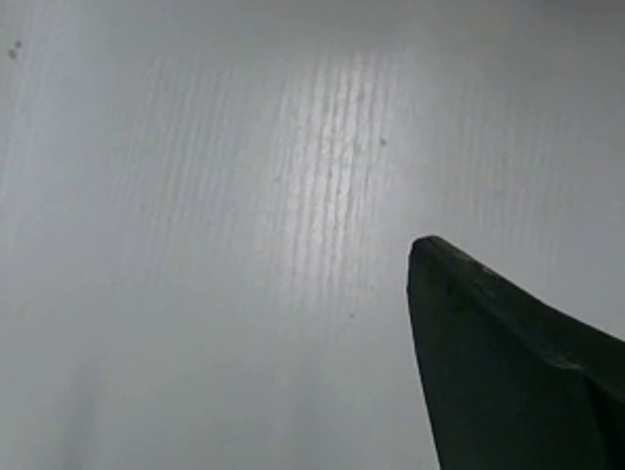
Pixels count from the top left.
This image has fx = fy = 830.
**Report the depth value at pixel (211, 321). (Unit: inches) Round it. Use a full sentence.**
In this image, the depth of pixel (211, 321) is roughly 14 inches.

**Need depth of pixel (407, 382) from the camera. (Unit: inches) Round it. Use a full sentence.**
In this image, the depth of pixel (407, 382) is roughly 14 inches.

**What's the as-the-crow-flies distance from pixel (146, 163) to pixel (424, 150) (inches)? Round it. Use a full sentence.**
The distance separating pixel (146, 163) and pixel (424, 150) is roughly 5 inches.

**Give the depth of pixel (274, 159) relative to the camera. (Unit: inches) Round it. Use a full sentence.**
The range from the camera to pixel (274, 159) is 15 inches.

**What's the range from the camera to pixel (424, 150) (inches)? Round it. Use a full sentence.**
Measured from the camera, pixel (424, 150) is 15 inches away.

